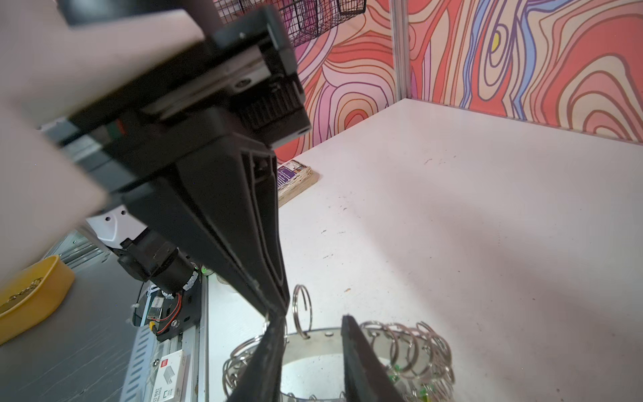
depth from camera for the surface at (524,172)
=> I'd estimate 38 cm.
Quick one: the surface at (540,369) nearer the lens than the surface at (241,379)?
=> No
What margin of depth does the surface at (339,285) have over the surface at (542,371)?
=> Roughly 13 cm farther from the camera.
